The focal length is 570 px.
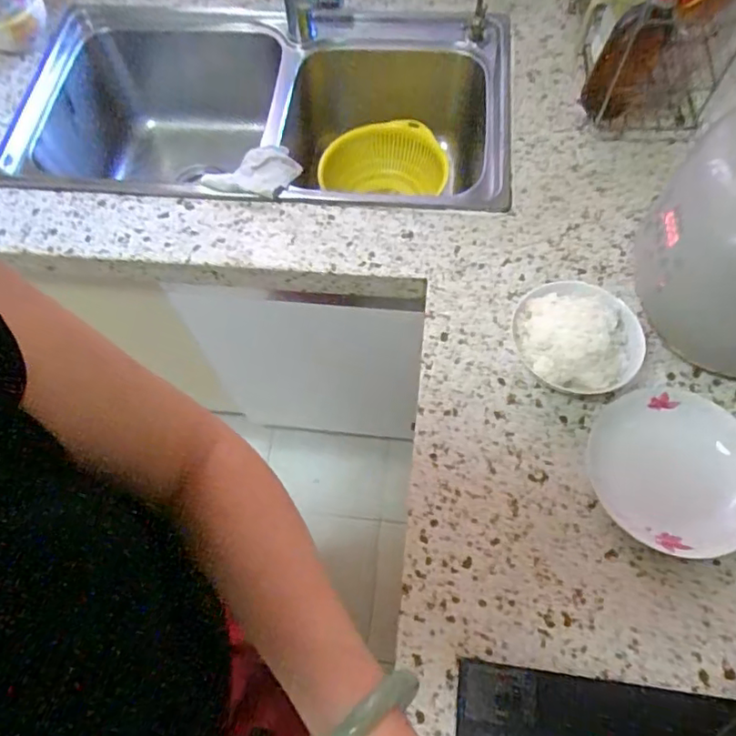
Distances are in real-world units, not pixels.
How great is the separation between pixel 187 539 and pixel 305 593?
2.89 inches

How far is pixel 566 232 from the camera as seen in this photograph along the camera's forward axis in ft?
2.438

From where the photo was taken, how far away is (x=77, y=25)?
92.8 cm

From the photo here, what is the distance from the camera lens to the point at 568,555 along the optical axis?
0.576 m

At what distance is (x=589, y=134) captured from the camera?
800 millimetres

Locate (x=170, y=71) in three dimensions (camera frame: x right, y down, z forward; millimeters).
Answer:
(-360, -541, 1018)

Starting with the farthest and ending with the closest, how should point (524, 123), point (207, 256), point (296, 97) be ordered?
point (296, 97)
point (524, 123)
point (207, 256)

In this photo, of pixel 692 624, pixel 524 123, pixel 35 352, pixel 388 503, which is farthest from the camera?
pixel 388 503

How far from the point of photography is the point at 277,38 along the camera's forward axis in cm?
92.6

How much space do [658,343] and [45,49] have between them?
3.375ft

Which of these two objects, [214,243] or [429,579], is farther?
[214,243]

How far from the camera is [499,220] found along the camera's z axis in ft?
2.461

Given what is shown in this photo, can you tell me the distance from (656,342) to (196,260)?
57.1cm

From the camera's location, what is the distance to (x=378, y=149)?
3.263 ft

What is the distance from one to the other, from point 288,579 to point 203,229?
1.840 ft

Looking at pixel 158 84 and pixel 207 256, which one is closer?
pixel 207 256

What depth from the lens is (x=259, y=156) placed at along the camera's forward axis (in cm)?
81.4

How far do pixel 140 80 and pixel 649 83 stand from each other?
0.850m

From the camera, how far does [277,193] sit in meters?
0.775

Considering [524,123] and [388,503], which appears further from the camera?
[388,503]

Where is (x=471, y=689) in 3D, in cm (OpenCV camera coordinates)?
(9.4, 29.2, 52.1)

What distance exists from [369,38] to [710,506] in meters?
0.828

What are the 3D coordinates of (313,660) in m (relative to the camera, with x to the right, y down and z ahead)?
(-0.030, 0.161, 0.312)
